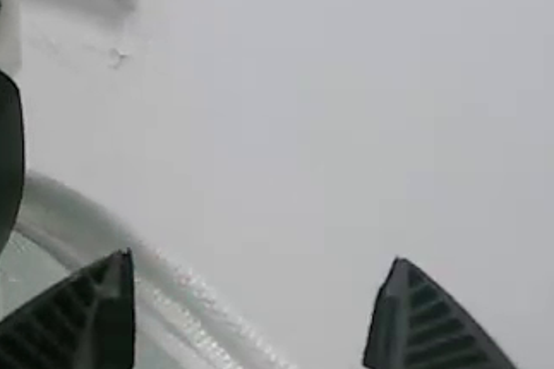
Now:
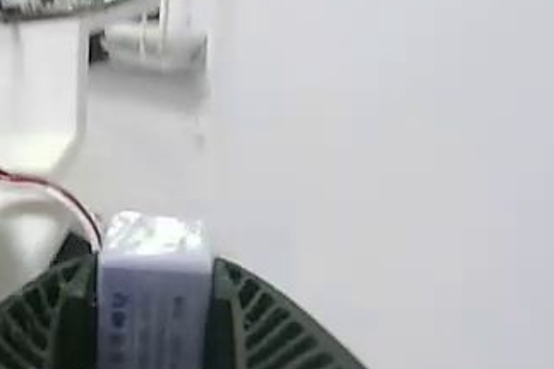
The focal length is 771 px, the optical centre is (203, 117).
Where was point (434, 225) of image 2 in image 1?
[371, 177]
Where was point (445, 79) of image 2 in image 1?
[410, 15]
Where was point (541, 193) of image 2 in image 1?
[498, 150]
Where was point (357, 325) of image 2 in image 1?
[266, 280]
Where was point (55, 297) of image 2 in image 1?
on the gripper
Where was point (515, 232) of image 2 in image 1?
[461, 192]
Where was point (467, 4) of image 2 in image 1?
out of view
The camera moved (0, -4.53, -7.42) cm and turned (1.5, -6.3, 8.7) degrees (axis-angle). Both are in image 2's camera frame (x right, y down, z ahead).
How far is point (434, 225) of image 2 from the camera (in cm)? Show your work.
Match in image 1: (371, 177)
Lens distortion: small
With the camera's turn undone = (371, 177) rotated by (-1.5, 6.3, -8.7) degrees = (472, 166)
Parallax in y = 166 − 225 = -59 px
Pixels from centre = 166 − 117 = 49 px
Depth = (focal length × move down − pixels from centre × move ahead) ÷ parallax = (771 × (-4.53) − 49 × (-7.42)) ÷ (-59) = (-3492.63 − (-363.58)) ÷ (-59) = -3129.05 ÷ (-59) = 53.0 cm
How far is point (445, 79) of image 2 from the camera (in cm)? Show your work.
Match in image 1: (410, 15)
Lens distortion: small
With the camera's turn undone = (410, 15) rotated by (-1.5, 6.3, -8.7) degrees = (486, -5)
Parallax in y = -5 − 79 = -84 px
Pixels from centre = -5 − 117 = -122 px
Depth = (focal length × move down − pixels from centre × move ahead) ÷ parallax = (771 × (-4.53) − (-122) × (-7.42)) ÷ (-84) = (-3492.63 − 905.24) ÷ (-84) = -4397.87 ÷ (-84) = 52.4 cm
